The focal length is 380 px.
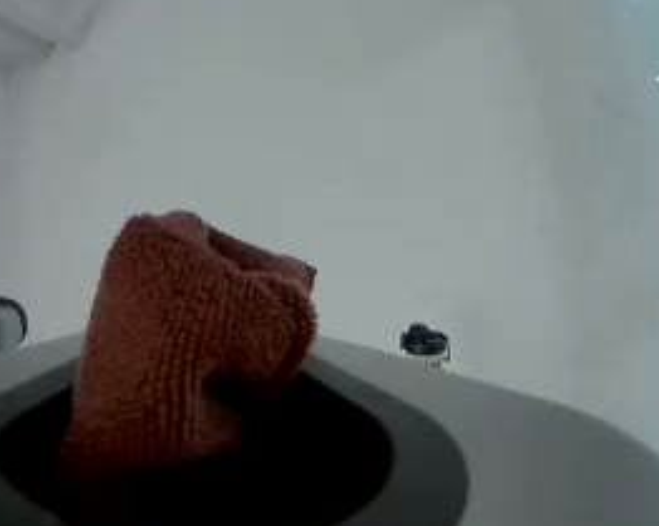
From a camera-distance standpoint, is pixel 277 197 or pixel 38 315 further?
pixel 38 315

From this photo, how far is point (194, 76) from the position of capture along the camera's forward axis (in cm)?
110.4

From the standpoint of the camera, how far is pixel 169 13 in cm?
109.0

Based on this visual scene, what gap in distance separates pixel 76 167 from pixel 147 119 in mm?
367

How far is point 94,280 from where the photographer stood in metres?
1.220

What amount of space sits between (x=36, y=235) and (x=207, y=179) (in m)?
0.815

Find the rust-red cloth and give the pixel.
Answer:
[192, 358]

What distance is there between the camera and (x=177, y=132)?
113.1 centimetres

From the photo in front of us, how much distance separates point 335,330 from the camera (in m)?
1.137

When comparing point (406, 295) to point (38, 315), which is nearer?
point (406, 295)

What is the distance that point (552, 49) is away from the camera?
979 mm

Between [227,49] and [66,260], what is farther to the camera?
[66,260]

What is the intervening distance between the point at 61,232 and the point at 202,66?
2.786 ft

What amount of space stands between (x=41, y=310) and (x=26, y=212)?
42.2 centimetres

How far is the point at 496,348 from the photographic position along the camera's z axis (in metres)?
1.088

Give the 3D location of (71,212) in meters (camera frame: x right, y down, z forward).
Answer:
(-0.957, -0.147, 1.210)

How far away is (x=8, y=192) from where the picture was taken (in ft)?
4.094

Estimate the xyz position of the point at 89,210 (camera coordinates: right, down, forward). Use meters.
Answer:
(-0.865, -0.157, 1.199)
